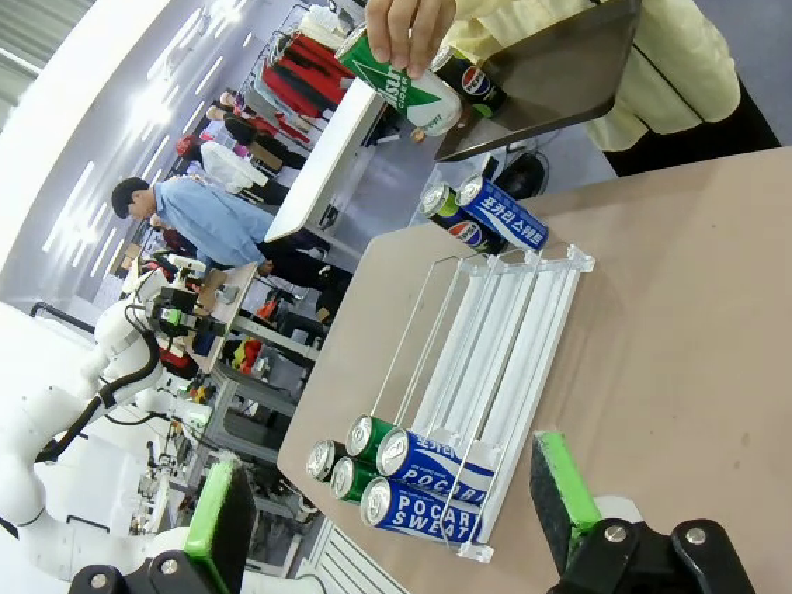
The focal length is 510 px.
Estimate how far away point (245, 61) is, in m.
4.081
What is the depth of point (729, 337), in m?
0.413
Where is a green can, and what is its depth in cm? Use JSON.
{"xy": [351, 475], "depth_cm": 55.5}
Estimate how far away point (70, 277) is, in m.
3.655
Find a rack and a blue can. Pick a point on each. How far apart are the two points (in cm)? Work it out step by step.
Rack: pixel (486, 348), depth ~ 68.5 cm
Blue can: pixel (483, 200), depth ~ 64.1 cm
Difference in the image plane ~ 19.2 cm
Depth difference = 68.5 - 64.1 = 4.4 cm
Total distance = sqrt(difference in the image plane**2 + depth difference**2) = sqrt(19.2**2 + 4.4**2) = 19.7 cm
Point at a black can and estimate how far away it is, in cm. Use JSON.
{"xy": [458, 73], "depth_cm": 63.1}
